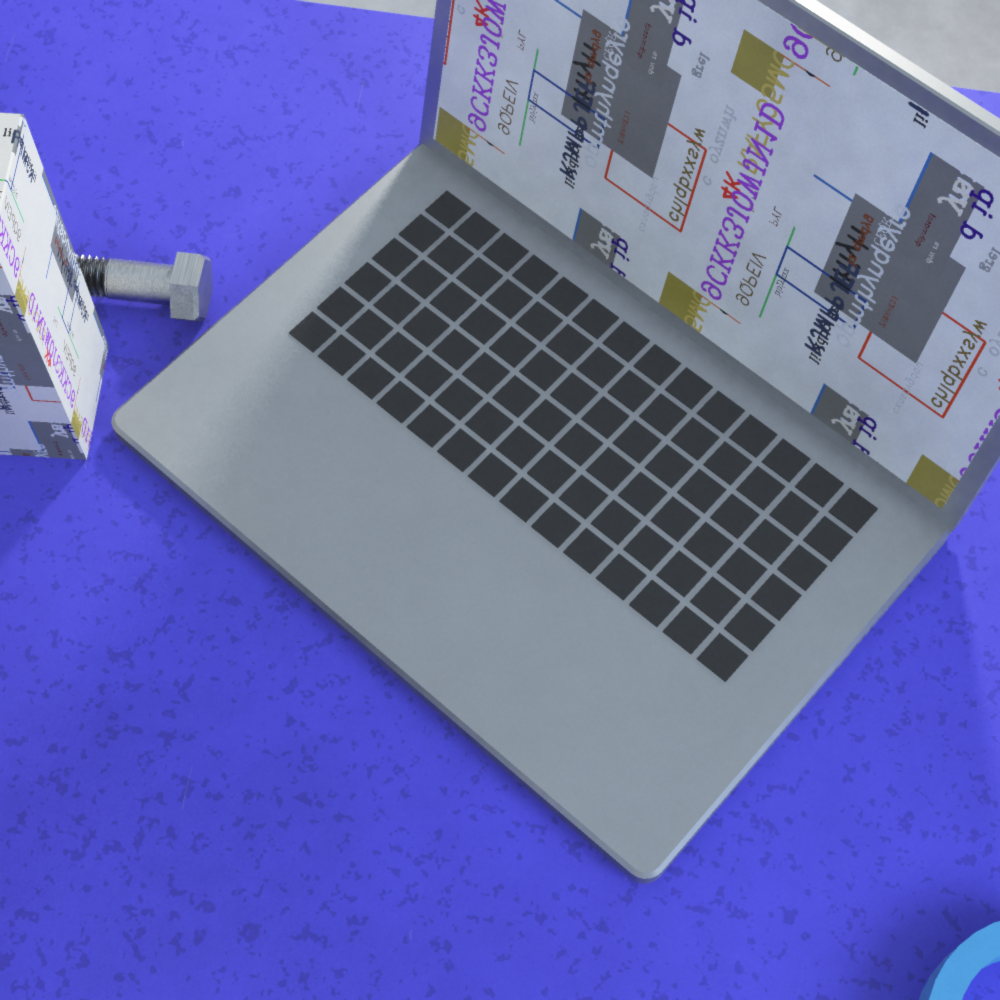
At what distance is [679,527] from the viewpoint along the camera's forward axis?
0.774 m

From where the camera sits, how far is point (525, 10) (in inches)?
29.90

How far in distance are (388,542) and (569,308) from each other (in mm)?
148

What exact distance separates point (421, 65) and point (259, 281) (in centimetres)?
15.6

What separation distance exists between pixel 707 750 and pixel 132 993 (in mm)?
255

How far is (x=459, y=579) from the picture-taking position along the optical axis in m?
0.762

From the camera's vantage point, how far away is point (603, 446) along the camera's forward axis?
79.3 centimetres

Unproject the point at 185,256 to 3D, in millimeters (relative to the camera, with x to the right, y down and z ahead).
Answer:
(-148, -115, 814)

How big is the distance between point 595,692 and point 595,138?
0.815 feet

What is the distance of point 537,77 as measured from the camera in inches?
30.73

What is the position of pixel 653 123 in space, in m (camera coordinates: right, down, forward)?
(0.066, -0.163, 0.748)

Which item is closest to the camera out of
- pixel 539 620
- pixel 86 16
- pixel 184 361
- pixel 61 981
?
pixel 61 981

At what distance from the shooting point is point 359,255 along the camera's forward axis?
838 millimetres

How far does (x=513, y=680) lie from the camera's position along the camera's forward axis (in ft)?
2.433

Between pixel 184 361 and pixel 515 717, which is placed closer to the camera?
pixel 515 717

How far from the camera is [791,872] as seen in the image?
71.8cm

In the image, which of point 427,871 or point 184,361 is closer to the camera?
point 427,871
